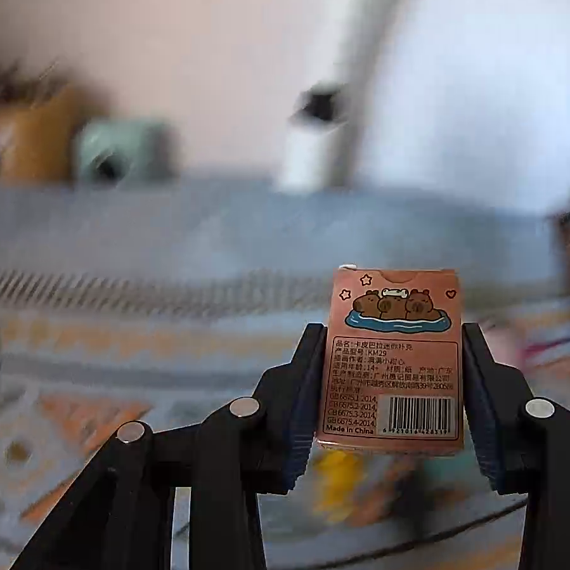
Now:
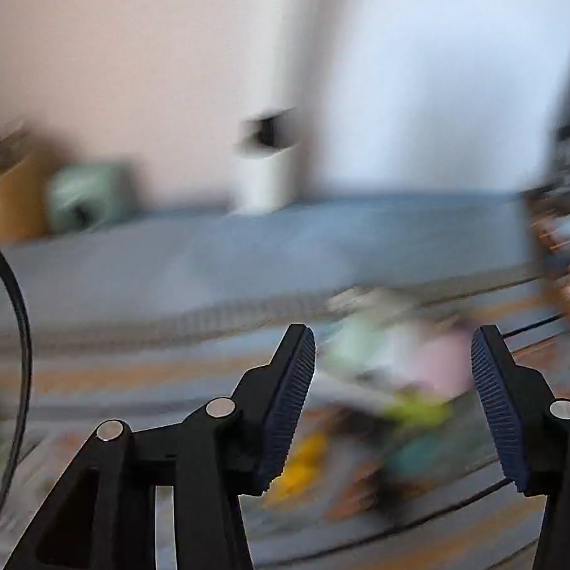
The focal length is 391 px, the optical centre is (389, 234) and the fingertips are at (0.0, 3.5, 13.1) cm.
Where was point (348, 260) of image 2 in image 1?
[386, 252]
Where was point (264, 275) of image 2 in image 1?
[297, 255]
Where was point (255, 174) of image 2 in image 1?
[301, 152]
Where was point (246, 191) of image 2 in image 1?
[289, 168]
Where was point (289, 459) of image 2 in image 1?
[311, 457]
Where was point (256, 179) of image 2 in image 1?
[300, 158]
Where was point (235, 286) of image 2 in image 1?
[266, 262]
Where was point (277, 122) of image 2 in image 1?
[336, 98]
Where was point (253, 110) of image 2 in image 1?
[314, 80]
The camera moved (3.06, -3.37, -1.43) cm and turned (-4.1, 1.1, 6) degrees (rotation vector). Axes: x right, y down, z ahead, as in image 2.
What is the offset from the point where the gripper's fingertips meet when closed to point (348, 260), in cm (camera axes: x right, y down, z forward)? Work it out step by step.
Same point in image 1: (386, 252)
Lens distortion: small
Corrected for the turn = (386, 252) rotated by (4.1, -1.1, -6) degrees = (379, 225)
Disparity in y = 225 - 260 = -35 px
Pixels from centre = 225 - 234 = -9 px
Depth = (focal length * move down - pixels from centre * move ahead) / disparity = (391 * (-3.37) - (-9) * (-1.43)) / (-35) = (-1317.67 - 12.87) / (-35) = -1330.54 / (-35) = 38.0 cm
Right of the camera = (x - centre x) * depth / focal length = (348 - 389) * 38.0 / 391 = -4.0 cm
Down from the camera = (y - centre y) * depth / focal length = (260 - 234) * 38.0 / 391 = 2.5 cm
From the fingertips = (right, down, depth) - fingertips = (-4.0, 2.5, 38.0) - (0.0, 3.5, 13.1) = (-4.0, -1.0, 24.9) cm
Between the fingers? no
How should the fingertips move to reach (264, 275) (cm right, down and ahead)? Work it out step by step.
Same point in image 1: (297, 255)
Lens distortion: small
Corrected for the turn = (297, 255) rotated by (4.1, -1.1, -6) degrees = (291, 237)
Disparity in y = 237 - 275 = -38 px
Pixels from centre = 237 - 234 = 3 px
Depth = (focal length * move down - pixels from centre * move ahead) / disparity = (391 * (-3.37) - 3 * (-1.43)) / (-38) = (-1317.67 - (-4.29)) / (-38) = -1313.38 / (-38) = 34.6 cm
Right of the camera ≈ -11.5 cm
Down from the camera ≈ 3.8 cm
From the fingertips = (right, down, depth) - fingertips = (-11.5, 3.8, 34.6) - (0.0, 3.5, 13.1) = (-11.5, 0.3, 21.5) cm
Between the fingers? no
